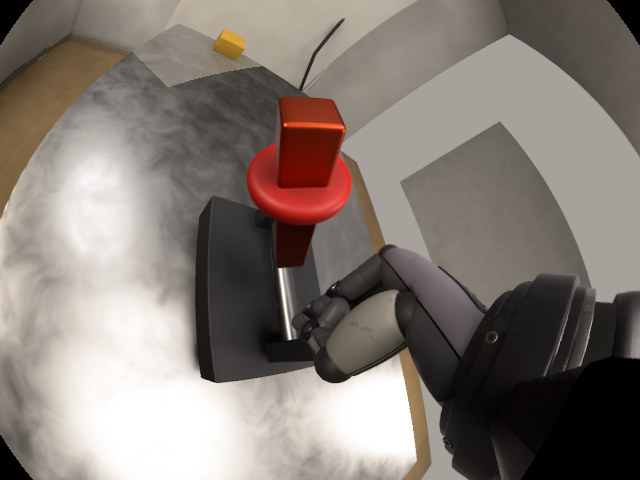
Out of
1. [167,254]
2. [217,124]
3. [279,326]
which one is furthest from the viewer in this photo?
[217,124]

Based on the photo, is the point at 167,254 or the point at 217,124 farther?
the point at 217,124

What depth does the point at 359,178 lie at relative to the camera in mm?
3251

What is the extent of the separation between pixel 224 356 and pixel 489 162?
5.481m

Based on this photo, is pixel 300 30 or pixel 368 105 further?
pixel 368 105

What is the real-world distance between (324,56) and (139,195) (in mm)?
1916

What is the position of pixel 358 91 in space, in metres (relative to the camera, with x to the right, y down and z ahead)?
(0.419, -1.615, 2.063)

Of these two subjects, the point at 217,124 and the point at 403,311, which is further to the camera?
the point at 217,124

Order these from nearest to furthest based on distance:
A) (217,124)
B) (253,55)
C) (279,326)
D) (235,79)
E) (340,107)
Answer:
(279,326) → (217,124) → (235,79) → (253,55) → (340,107)

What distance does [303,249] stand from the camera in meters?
0.133

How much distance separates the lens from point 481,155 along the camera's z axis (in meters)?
3.875

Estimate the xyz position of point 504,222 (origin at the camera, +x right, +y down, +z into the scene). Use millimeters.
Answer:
(3631, -344, 3394)

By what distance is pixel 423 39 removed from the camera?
1464 millimetres

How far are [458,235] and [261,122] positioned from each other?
471.2 centimetres

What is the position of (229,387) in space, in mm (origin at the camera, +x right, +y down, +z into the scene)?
(-99, 161, 196)

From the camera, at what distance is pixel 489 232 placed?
11.822 feet

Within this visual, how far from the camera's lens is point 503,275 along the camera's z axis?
3.253 m

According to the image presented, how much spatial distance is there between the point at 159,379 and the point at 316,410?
210 mm

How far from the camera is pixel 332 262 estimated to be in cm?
42.8

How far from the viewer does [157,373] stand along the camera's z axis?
150mm

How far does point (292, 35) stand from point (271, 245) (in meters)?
1.864

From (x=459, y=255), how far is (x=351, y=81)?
12.469ft

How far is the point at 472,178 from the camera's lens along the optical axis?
4000 millimetres
